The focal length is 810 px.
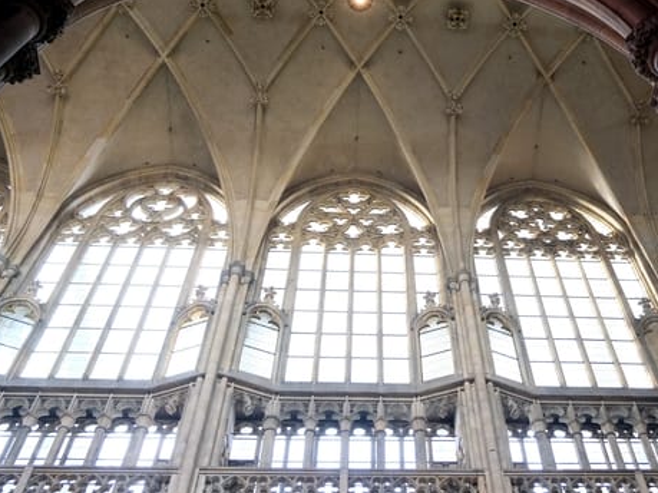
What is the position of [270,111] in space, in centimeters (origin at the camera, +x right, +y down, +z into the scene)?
(-110, -261, 1574)

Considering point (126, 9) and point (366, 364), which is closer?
point (366, 364)

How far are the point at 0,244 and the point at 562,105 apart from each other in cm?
1023

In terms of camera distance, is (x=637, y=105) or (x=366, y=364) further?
(x=637, y=105)

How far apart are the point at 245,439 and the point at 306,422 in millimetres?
773

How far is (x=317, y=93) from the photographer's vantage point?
51.6 ft

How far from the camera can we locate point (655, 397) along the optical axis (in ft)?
35.5

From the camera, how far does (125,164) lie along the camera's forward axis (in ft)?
53.0

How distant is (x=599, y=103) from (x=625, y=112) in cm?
54

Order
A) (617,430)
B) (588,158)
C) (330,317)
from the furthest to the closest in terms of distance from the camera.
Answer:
(588,158) > (330,317) > (617,430)

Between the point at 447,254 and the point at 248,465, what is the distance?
206 inches

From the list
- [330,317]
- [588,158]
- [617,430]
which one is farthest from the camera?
[588,158]

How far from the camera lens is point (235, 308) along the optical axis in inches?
486

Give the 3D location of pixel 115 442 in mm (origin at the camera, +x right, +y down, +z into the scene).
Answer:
(-2594, 2406, 10660)

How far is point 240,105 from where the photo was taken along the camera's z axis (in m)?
15.8

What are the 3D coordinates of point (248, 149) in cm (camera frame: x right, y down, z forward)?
(-148, -185, 1563)

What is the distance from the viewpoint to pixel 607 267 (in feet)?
45.9

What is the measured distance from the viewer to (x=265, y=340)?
1230 centimetres

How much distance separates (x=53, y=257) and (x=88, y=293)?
1.18 m

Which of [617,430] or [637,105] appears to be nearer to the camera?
[617,430]

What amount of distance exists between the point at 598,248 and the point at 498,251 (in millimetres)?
1917

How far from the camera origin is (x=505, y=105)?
15552mm

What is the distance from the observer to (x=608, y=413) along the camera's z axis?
10657mm
